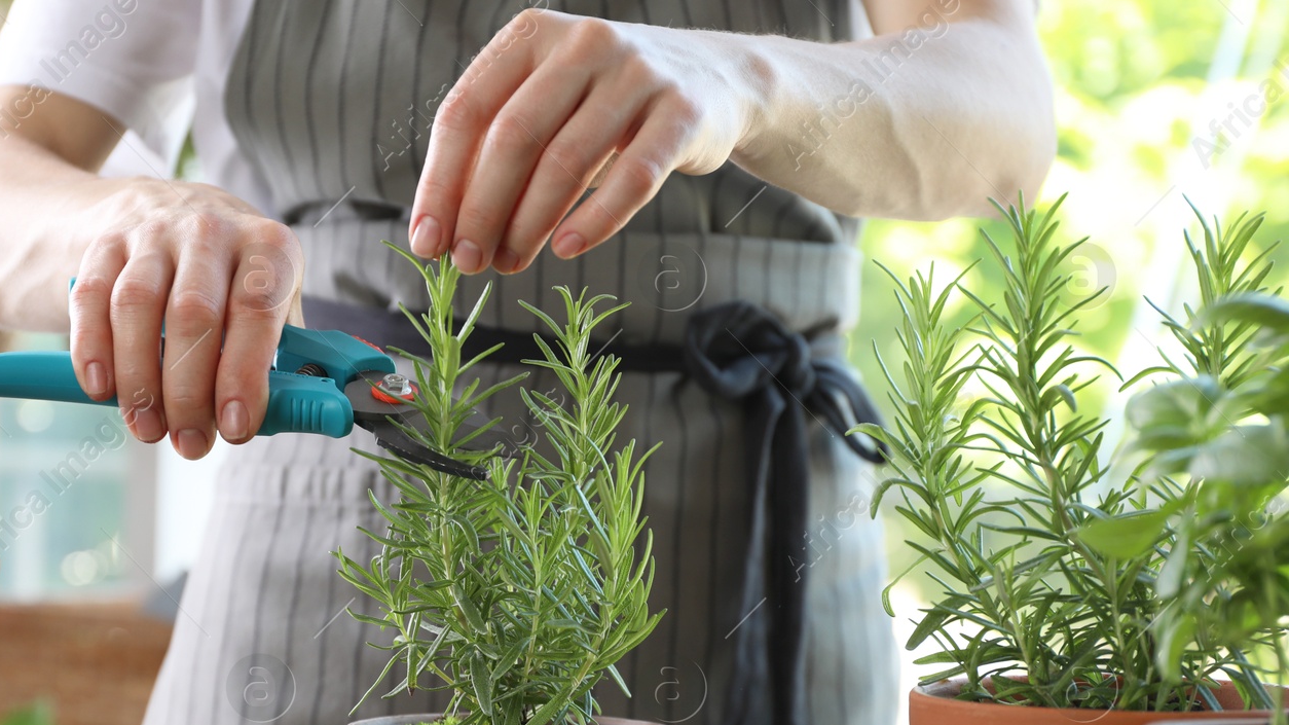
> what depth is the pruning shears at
I'd say 758mm.
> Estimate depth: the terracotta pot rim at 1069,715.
It's about 621mm away.
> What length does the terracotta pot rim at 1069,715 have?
It's about 121mm long.
